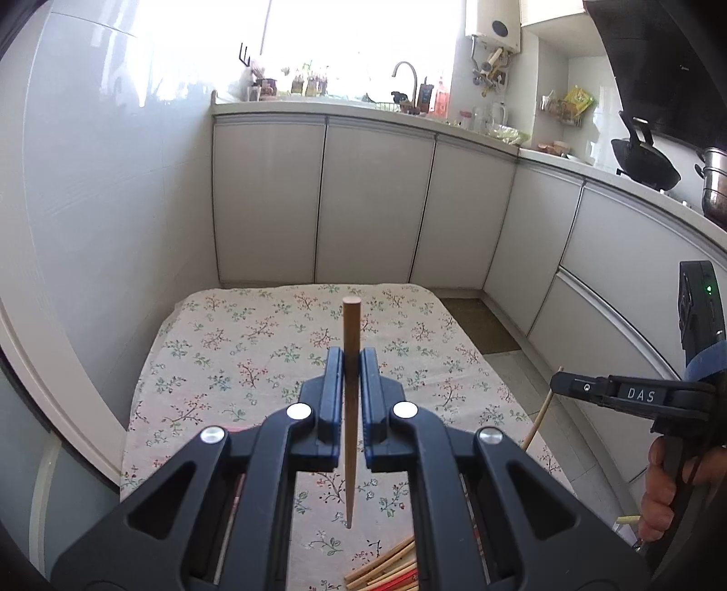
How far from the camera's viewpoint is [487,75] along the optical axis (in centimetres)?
111.5

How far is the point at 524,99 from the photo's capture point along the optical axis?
107.1cm

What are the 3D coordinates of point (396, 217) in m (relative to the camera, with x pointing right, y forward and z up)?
(0.170, 1.004, 0.251)

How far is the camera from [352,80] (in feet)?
3.919

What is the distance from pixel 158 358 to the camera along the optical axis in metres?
0.359

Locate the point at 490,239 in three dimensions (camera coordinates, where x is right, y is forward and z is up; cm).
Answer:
(61.0, 110.3, 20.3)

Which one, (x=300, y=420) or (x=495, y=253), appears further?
(x=495, y=253)

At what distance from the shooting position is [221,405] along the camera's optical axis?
337mm

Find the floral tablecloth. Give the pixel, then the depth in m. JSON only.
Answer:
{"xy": [255, 355], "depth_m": 0.435}

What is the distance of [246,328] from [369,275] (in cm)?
68.5

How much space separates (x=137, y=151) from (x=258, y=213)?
548mm

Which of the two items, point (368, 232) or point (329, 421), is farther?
point (368, 232)

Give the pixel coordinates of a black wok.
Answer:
[645, 168]

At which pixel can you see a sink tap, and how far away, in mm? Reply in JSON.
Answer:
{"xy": [415, 84], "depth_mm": 1067}

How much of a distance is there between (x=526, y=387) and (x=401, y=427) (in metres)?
1.017

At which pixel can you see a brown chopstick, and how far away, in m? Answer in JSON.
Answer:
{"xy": [350, 328], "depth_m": 0.099}

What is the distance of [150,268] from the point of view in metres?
0.505

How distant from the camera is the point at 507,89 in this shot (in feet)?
3.881

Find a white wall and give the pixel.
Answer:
[114,205]

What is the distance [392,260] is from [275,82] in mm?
1081

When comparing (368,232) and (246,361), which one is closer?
(246,361)

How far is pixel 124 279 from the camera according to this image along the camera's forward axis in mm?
405
